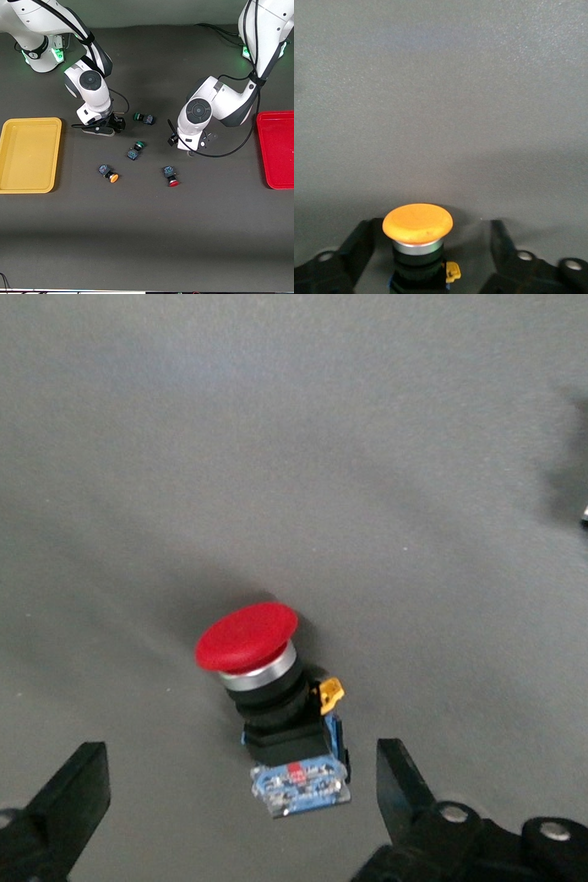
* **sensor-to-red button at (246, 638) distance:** 16 cm.
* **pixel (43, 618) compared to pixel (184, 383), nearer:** Pixel (184, 383).
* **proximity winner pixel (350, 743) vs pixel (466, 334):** Pixel (466, 334).
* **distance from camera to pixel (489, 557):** 17 cm.
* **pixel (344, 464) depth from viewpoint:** 17 cm.
